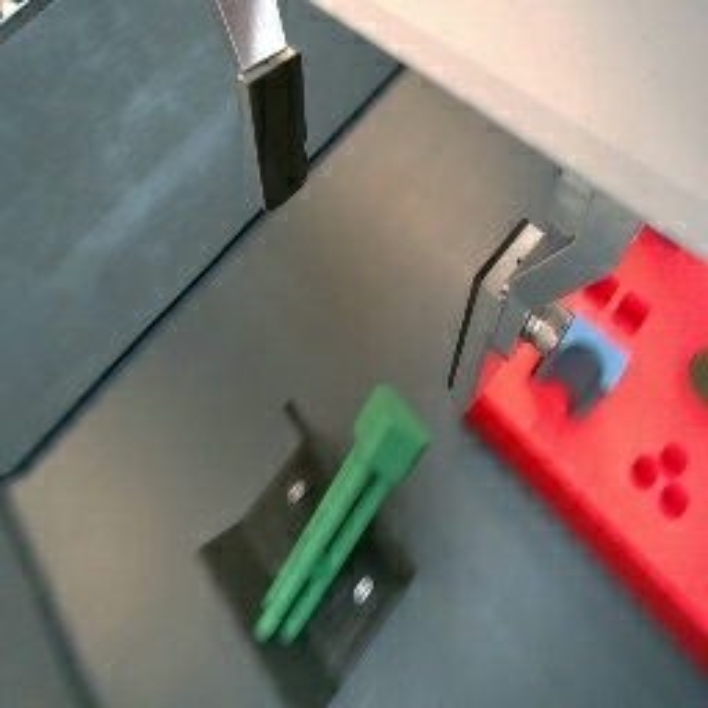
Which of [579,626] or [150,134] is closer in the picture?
[579,626]

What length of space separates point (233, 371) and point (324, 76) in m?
0.248

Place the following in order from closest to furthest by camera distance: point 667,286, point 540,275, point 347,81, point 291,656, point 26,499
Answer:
point 540,275 → point 291,656 → point 667,286 → point 26,499 → point 347,81

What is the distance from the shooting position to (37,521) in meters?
0.372

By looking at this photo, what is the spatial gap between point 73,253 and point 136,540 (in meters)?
0.198

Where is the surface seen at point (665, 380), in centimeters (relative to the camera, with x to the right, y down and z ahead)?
(22.4, 1.4, 30.0)

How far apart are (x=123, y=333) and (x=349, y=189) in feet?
0.799

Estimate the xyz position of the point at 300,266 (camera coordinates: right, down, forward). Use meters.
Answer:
(-0.045, -0.063, 0.420)

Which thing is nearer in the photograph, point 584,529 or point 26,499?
point 584,529

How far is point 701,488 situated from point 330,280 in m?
0.303

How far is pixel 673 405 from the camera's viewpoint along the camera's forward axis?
0.295m

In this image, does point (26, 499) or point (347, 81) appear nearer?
point (26, 499)

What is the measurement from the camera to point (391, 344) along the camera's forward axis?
1.266 ft

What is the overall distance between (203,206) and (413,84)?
249 mm

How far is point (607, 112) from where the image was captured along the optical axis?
0.065m

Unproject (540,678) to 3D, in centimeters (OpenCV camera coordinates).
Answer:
(13.6, 17.0, 29.8)

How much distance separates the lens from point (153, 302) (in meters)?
0.409

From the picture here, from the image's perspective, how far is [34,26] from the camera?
1.155 ft

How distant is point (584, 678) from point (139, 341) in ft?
1.388

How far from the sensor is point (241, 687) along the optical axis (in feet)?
1.041

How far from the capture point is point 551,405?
304 millimetres

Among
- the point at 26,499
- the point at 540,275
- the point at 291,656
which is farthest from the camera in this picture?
the point at 26,499

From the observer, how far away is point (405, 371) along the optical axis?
376mm
